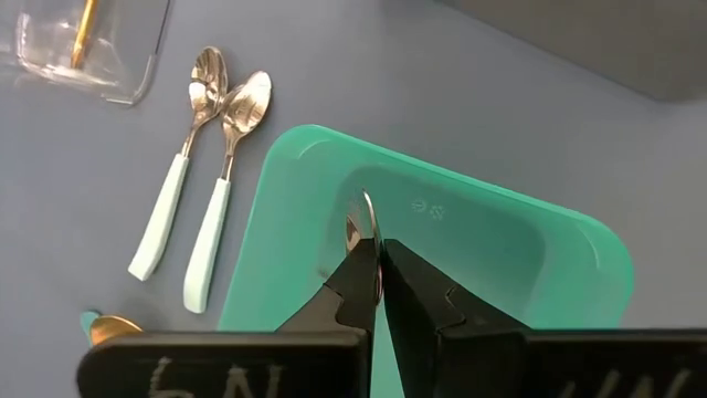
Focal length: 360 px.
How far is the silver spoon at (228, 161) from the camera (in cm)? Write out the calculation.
Actual size ≈ 15.3 cm
Edge pixels: (184, 306), (256, 72)
Apparent size = √((256 − 184)² + (306 − 72)²) = 245 px
Distance from the camera = focal length × actual size ÷ apparent size = 360 × 15.3 ÷ 245 = 22.5 cm
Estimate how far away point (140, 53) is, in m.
0.245
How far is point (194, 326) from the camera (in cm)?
23.6
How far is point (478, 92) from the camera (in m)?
0.176
